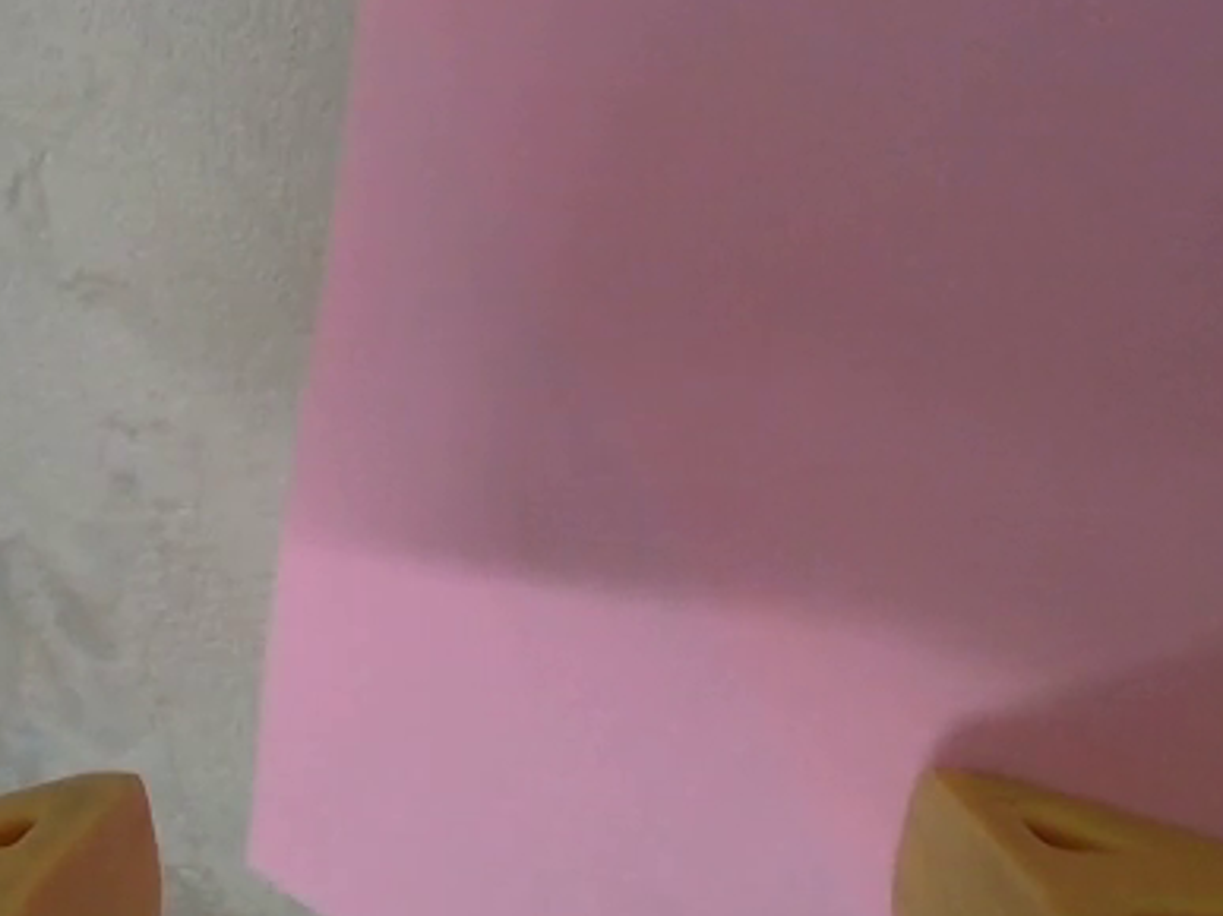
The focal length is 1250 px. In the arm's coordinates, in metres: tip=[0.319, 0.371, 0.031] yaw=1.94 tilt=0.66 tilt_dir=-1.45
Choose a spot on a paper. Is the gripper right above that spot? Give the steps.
Paper: at (911, 200)
Where the gripper would land: (654, 725)
Error right in the picture ≈ 0.019 m
Error up in the picture ≈ 0.047 m
Picture right, in the arm's axes = (cos(yaw), sin(yaw)) = (cos(1.94), sin(1.94)) = (-0.361, 0.933)
Picture up, in the arm's axes = (-sin(yaw), cos(yaw)) = (-0.933, -0.361)
Move = error right * picture right + error up * picture up = 0.019 * (-0.361, 0.933) + 0.047 * (-0.933, -0.361) = (-0.051, 0.001) m
Target = tip + move = (0.319, 0.371) + (-0.051, 0.001) = (0.268, 0.372) m
Distance to move = sqrt((-0.051)^2 + 0.001^2) = 0.051 m
Lined up (within 0.02 m)? 0.051 >= 0.02, so no
